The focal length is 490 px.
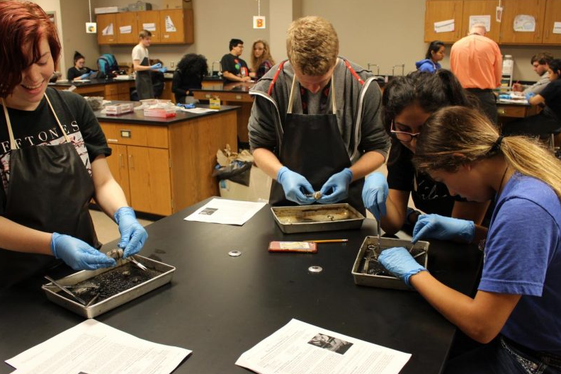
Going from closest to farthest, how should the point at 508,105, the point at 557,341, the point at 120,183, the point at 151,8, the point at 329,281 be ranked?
1. the point at 557,341
2. the point at 329,281
3. the point at 120,183
4. the point at 508,105
5. the point at 151,8

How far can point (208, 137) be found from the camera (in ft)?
13.6

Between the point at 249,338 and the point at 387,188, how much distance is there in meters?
0.78

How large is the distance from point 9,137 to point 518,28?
22.9 feet

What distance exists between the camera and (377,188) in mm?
1595

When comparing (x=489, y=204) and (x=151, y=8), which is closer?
(x=489, y=204)

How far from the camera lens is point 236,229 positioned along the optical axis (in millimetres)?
1734

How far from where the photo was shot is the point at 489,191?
126 cm

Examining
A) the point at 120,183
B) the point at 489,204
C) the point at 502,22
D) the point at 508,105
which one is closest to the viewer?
the point at 489,204

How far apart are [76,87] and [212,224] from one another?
19.0 feet

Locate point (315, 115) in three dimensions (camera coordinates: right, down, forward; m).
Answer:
(0.14, -0.28, 1.94)

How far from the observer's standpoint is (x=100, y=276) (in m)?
1.34

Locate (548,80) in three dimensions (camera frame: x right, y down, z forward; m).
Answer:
(2.98, -1.19, 5.48)

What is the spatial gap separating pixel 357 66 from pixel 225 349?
1363 mm

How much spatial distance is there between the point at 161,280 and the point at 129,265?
17cm

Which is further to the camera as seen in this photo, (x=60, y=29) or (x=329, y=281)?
(x=60, y=29)

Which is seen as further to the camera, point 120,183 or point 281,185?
point 120,183

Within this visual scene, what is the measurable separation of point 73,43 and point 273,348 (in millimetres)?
10166

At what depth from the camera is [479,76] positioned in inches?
182

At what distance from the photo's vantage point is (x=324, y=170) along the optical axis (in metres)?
2.00

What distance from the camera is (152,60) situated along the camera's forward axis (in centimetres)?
930

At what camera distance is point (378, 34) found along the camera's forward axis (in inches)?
306

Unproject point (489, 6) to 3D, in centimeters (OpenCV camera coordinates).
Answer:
(285, -248, 672)
